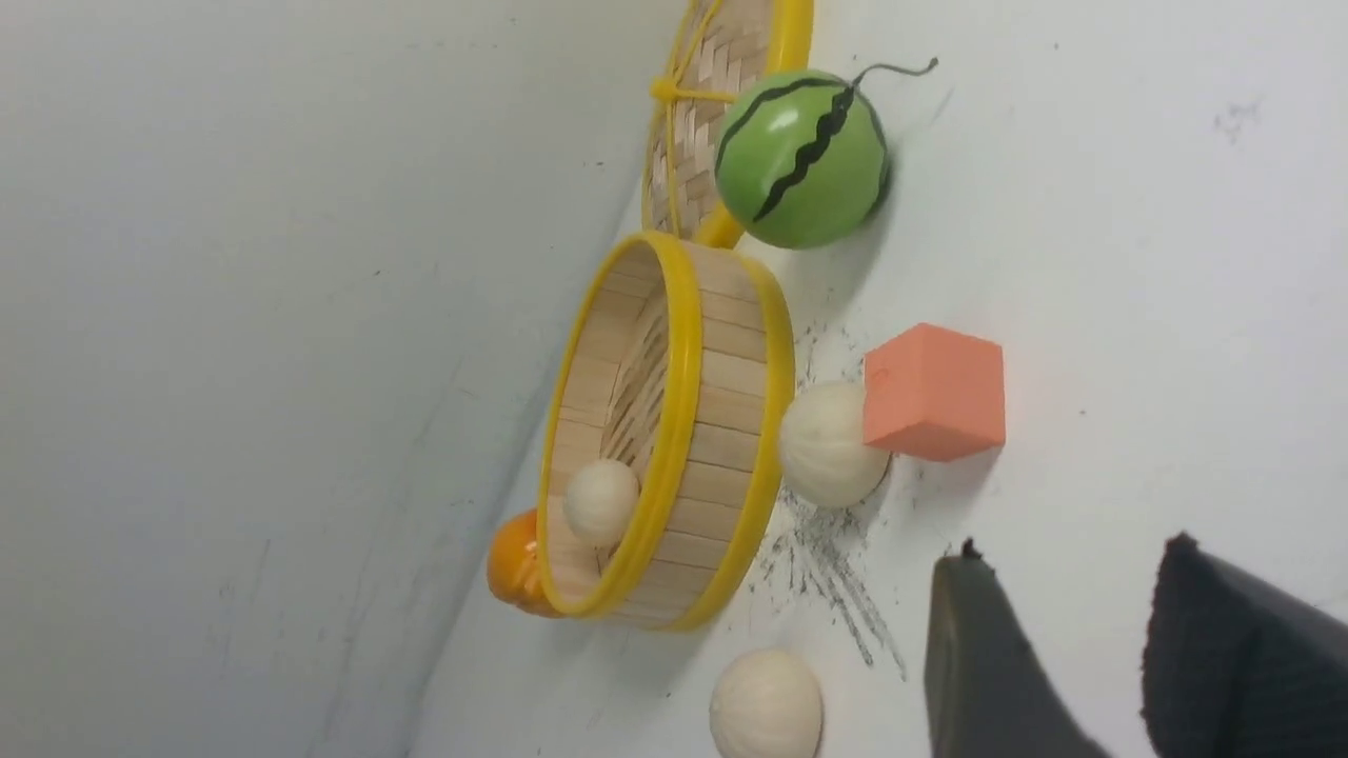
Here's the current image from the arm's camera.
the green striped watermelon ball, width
7 cm.
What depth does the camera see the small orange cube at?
32 cm.
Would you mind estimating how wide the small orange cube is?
5 cm.
